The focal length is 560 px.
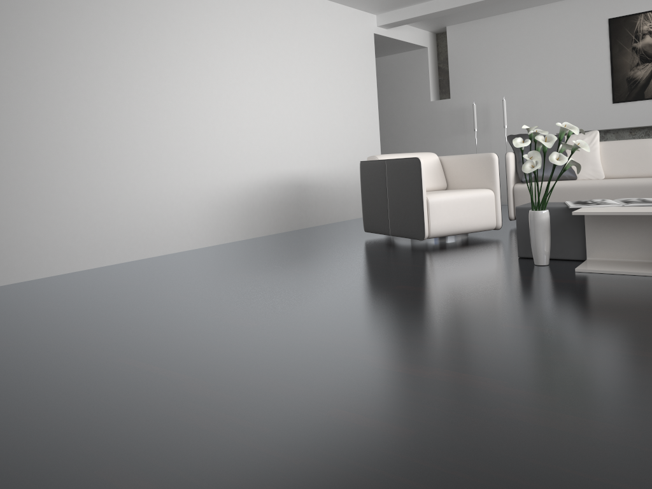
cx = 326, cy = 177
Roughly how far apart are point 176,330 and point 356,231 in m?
3.15

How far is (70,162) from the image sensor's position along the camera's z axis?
12.9 ft

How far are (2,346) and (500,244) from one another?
309 centimetres

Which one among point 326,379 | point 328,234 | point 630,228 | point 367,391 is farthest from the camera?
point 328,234

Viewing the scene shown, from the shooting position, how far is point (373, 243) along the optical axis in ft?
14.6

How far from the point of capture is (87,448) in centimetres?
132

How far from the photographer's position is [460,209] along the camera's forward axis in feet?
13.8

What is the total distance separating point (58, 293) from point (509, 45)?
20.4 ft

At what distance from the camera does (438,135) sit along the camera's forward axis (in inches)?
318

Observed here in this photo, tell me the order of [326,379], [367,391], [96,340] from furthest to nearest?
1. [96,340]
2. [326,379]
3. [367,391]

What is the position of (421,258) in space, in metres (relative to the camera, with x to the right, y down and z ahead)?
(0.62, 0.53, 3.64)

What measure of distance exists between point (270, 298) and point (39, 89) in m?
2.30

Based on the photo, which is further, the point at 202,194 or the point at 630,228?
the point at 202,194

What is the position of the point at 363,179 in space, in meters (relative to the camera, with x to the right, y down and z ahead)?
(0.32, 0.02, 4.77)

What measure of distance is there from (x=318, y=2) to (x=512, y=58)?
2813 mm

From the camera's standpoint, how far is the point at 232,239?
5.09 m

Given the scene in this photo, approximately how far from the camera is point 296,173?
5.79 meters

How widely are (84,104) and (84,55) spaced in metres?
0.36

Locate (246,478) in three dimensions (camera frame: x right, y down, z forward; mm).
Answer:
(-163, 620, 1154)

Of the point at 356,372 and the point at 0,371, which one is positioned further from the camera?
the point at 0,371

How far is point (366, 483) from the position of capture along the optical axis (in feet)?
3.64

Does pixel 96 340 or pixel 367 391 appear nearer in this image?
pixel 367 391

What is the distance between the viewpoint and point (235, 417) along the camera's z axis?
145 centimetres
